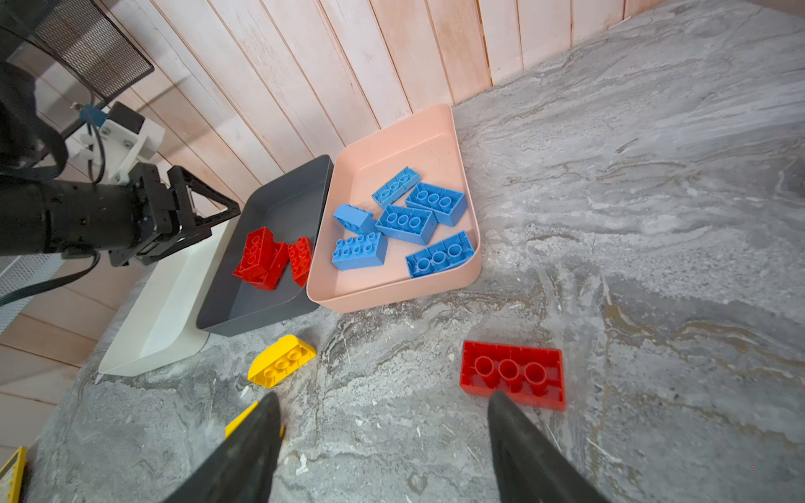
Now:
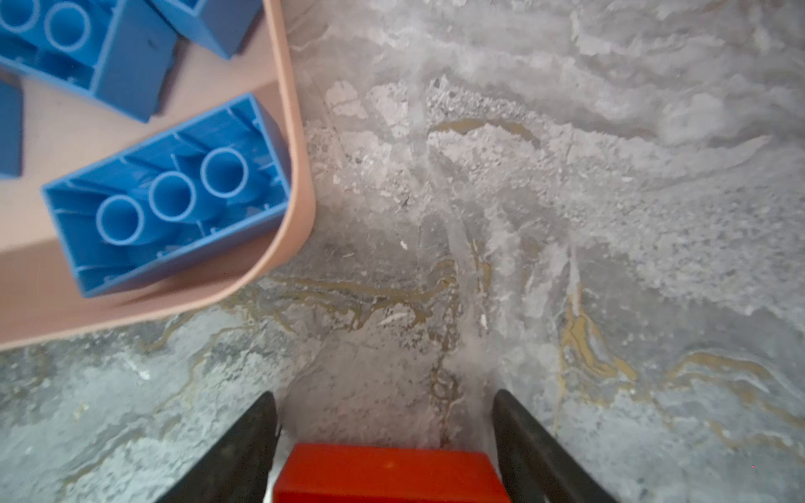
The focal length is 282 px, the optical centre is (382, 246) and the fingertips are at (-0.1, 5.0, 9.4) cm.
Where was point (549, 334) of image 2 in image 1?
[596, 312]
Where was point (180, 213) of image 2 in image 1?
[439, 263]
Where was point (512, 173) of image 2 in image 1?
[567, 251]
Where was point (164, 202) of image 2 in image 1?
[436, 259]
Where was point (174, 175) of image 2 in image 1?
[439, 252]
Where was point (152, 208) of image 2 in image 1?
[432, 260]
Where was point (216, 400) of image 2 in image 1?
[438, 336]
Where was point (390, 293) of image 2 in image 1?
[513, 296]
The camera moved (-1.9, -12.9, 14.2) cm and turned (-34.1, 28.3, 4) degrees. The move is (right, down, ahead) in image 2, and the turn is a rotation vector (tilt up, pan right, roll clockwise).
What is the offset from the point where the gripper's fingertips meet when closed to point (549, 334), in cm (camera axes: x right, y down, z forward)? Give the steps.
In image 1: (596, 312)
Lens distortion: small
Corrected for the turn = (596, 312) rotated by (34.1, -28.3, -4) degrees = (427, 130)
Shift in y = 130 − 334 = -204 px
Pixels from centre = 130 − 246 = -116 px
Depth = (focal length × move down − pixels from centre × move ahead) ÷ shift = (282 × (-12.9) − (-116) × 14.2) ÷ (-204) = (-3637.8 − (-1647.2)) ÷ (-204) = -1990.6 ÷ (-204) = 9.8 cm
Right of the camera = (x − centre x) × depth ÷ focal length = (549 − 382) × 9.8 ÷ 282 = 5.8 cm
Down from the camera = (y − centre y) × depth ÷ focal length = (334 − 246) × 9.8 ÷ 282 = 3.1 cm
From the fingertips = (right, down, depth) − fingertips = (5.8, 3.1, 9.8) − (-0.1, 5.0, 9.4) = (5.9, -1.9, 0.4) cm
Would closing now pinch that exact spot? no
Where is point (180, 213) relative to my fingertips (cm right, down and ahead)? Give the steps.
In image 1: (439, 263)
Lens distortion: small
Corrected for the turn = (439, 263) rotated by (34.1, -28.3, -4) degrees = (283, 73)
Shift in y = 73 − 213 = -140 px
Pixels from centre = 73 − 246 = -173 px
Depth = (focal length × move down − pixels from centre × move ahead) ÷ shift = (282 × (-12.9) − (-173) × 14.2) ÷ (-140) = (-3637.8 − (-2456.6)) ÷ (-140) = -1181.2 ÷ (-140) = 8.4 cm
Right of the camera = (x − centre x) × depth ÷ focal length = (180 − 382) × 8.4 ÷ 282 = -6.0 cm
Down from the camera = (y − centre y) × depth ÷ focal length = (213 − 246) × 8.4 ÷ 282 = -1.0 cm
From the fingertips = (right, down, depth) − fingertips = (-6.0, -1.0, 8.4) − (-0.1, 5.0, 9.4) = (-5.9, -6.0, -1.0) cm
Would closing now pinch that exact spot? no
